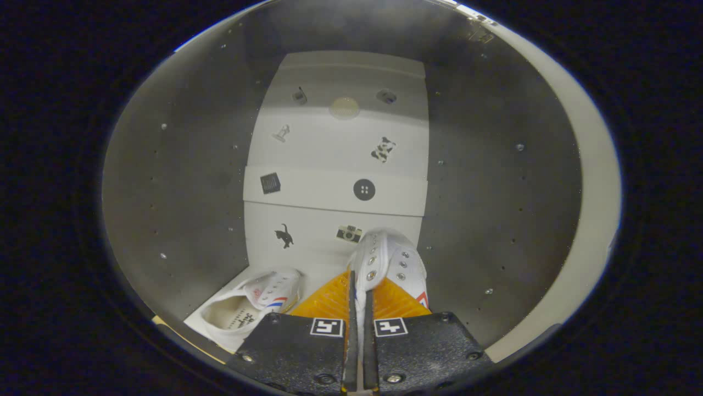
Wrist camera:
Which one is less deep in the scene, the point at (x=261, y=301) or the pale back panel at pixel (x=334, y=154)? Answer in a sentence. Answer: Measured from the camera, the closer of the point at (x=261, y=301) and the pale back panel at pixel (x=334, y=154) is the point at (x=261, y=301).
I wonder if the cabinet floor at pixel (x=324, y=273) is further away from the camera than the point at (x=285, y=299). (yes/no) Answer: Yes.
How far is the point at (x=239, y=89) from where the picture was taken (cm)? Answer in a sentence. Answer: The scene depth at the point at (x=239, y=89) is 19.1 cm.
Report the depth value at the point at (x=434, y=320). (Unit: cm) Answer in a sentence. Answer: The camera's distance to the point at (x=434, y=320) comes out to 6.4 cm.
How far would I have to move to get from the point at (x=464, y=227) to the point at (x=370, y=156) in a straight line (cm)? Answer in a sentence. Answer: The point at (x=370, y=156) lies at a distance from the point at (x=464, y=227) of about 20.4 cm.
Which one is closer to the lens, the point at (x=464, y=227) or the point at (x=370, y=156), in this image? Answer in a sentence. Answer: In this photo, of the point at (x=464, y=227) and the point at (x=370, y=156), the one closer to the camera is the point at (x=464, y=227).
